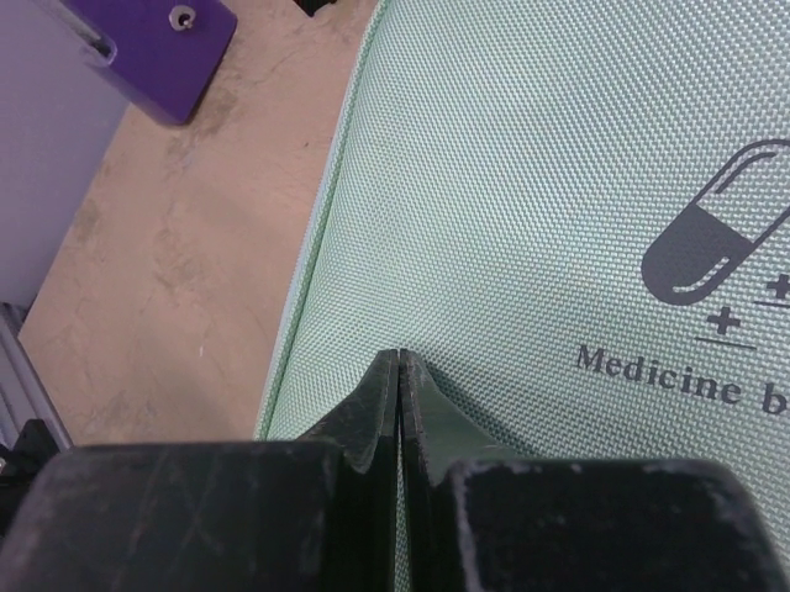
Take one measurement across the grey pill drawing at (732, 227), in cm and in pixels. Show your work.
True size ≈ 1.6 cm
Opposite edges: (696, 194), (755, 249)
Size in pixels = √((755 - 696)² + (249 - 194)²) = 81 px
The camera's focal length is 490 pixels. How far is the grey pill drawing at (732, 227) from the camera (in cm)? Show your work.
Depth = focal length × true size / size in pixels = 490 × 1.6 / 81 = 9.7 cm
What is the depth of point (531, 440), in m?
0.12
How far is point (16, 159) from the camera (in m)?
0.49
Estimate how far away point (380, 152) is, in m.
0.16
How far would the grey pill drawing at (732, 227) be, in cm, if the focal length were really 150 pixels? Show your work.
Depth = focal length × true size / size in pixels = 150 × 1.6 / 81 = 3.0 cm
